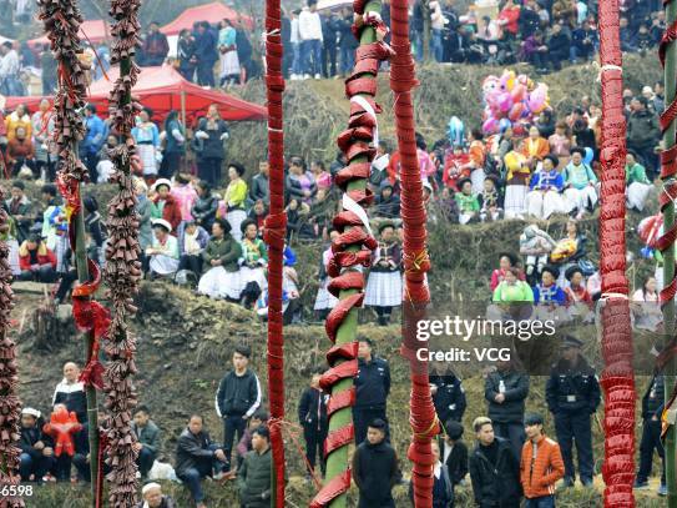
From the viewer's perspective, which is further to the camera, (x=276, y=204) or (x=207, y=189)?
(x=207, y=189)

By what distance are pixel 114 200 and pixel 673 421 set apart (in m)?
2.95

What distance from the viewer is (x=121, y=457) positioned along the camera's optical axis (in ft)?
27.7

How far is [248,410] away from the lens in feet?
59.3

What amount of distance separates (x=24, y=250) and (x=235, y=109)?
25.8ft

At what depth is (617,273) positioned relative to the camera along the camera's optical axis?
5.88 m

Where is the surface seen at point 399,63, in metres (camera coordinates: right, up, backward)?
(0.28, 0.88, -7.83)

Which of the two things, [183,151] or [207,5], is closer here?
[183,151]

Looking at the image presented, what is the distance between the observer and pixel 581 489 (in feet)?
58.0

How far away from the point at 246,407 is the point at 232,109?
1282cm

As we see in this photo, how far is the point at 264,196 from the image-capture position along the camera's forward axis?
2376cm

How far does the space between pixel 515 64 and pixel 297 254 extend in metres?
8.17

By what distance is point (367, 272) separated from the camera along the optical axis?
69.2ft

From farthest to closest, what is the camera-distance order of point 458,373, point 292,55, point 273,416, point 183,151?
1. point 292,55
2. point 183,151
3. point 458,373
4. point 273,416

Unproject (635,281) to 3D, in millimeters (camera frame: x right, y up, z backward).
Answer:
(4022, -372, -22951)

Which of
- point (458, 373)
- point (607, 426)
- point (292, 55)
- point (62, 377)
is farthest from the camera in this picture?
point (292, 55)

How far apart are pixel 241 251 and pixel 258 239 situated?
0.28 m

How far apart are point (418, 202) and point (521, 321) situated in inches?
29.6

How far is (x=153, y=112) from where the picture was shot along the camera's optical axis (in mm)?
28990

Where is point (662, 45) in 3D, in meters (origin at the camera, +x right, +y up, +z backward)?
(1.46, 0.94, -7.63)

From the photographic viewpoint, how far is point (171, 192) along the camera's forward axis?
23.2m

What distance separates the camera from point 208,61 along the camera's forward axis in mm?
32086

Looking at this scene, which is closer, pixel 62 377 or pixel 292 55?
pixel 62 377
